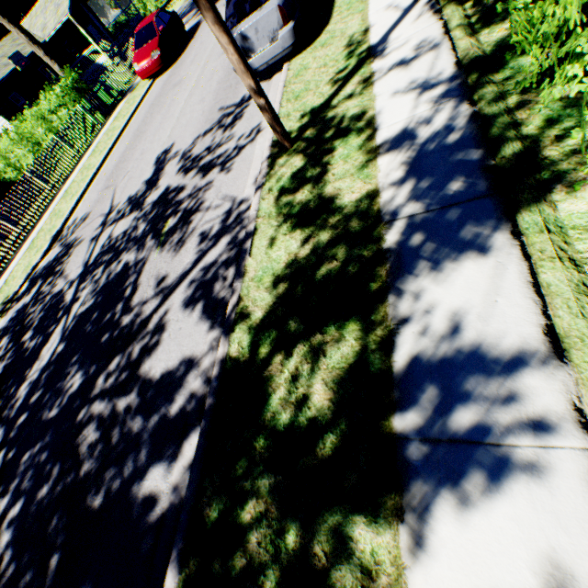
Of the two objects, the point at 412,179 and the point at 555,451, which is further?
the point at 412,179

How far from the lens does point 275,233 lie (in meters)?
4.24

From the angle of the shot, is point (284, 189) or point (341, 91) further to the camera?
point (341, 91)

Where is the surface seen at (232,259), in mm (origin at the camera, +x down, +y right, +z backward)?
(-545, -966, -4648)

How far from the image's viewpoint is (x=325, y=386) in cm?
279

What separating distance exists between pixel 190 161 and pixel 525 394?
26.2ft

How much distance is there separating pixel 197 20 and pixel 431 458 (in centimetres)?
2438

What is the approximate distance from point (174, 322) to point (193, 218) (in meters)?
2.38

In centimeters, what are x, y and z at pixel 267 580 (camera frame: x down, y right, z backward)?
(221, -20, -227)

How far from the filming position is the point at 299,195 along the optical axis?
4.39 metres

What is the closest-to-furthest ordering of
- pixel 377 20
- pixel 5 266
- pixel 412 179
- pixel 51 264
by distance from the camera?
1. pixel 412 179
2. pixel 377 20
3. pixel 51 264
4. pixel 5 266

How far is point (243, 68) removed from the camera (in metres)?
4.13

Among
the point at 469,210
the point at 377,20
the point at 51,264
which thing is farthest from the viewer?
the point at 51,264

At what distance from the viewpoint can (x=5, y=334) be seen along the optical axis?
796 centimetres

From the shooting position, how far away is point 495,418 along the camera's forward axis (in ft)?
6.80

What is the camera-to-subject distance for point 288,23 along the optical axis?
6.42 meters

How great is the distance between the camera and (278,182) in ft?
15.9

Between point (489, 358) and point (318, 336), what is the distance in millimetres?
1493

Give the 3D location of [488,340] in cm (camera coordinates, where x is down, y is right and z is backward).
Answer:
(37, 153, -232)

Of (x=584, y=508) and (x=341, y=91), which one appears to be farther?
(x=341, y=91)

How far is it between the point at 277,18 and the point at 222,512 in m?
8.73

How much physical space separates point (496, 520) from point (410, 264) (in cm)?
206

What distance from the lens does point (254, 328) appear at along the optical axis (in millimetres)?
3570
